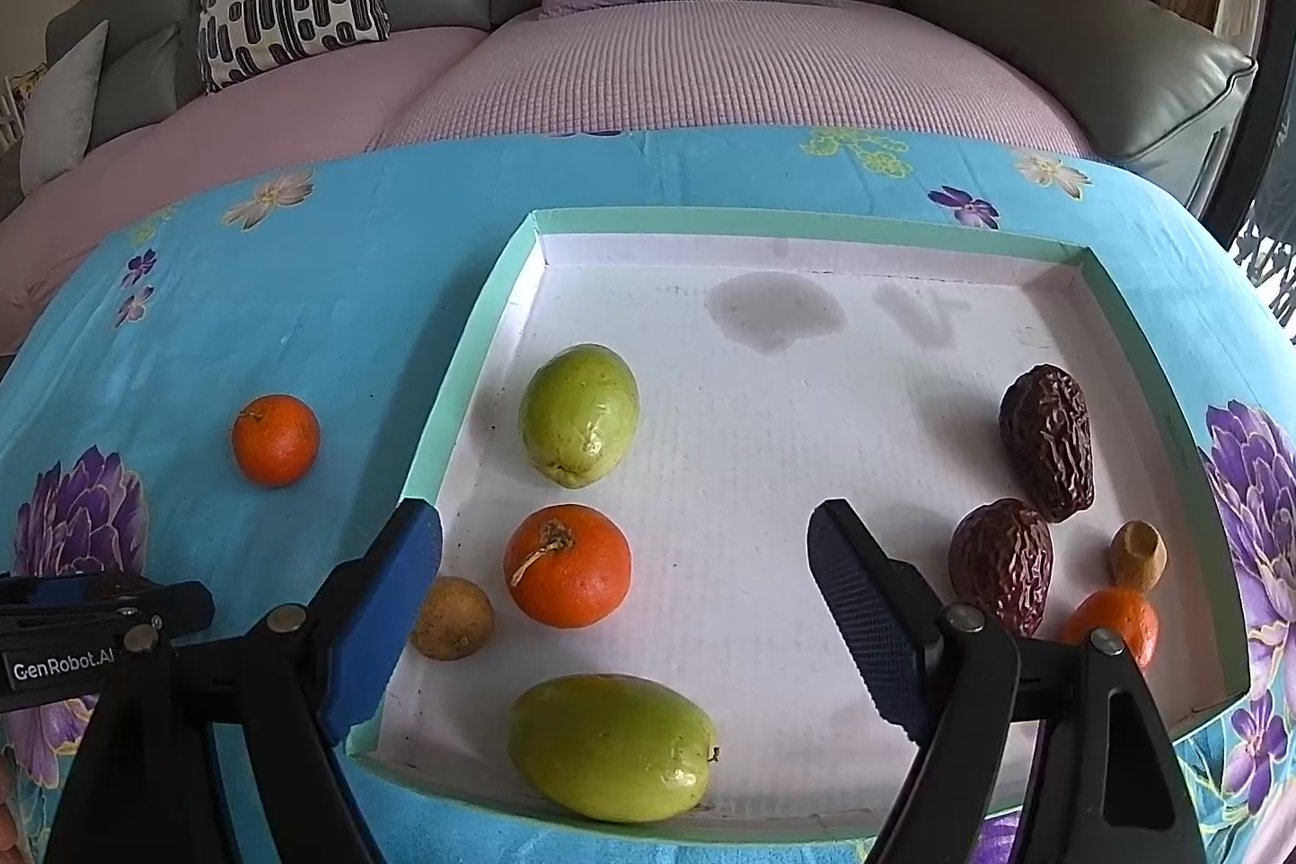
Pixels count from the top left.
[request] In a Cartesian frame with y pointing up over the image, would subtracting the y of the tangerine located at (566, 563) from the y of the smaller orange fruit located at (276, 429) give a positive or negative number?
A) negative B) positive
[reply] B)
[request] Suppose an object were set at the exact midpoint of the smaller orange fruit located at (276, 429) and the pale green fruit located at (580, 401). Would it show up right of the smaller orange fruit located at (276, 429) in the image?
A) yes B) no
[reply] A)
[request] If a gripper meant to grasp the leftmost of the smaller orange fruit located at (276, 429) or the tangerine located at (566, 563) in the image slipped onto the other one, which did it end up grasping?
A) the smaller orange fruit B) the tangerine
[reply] B)
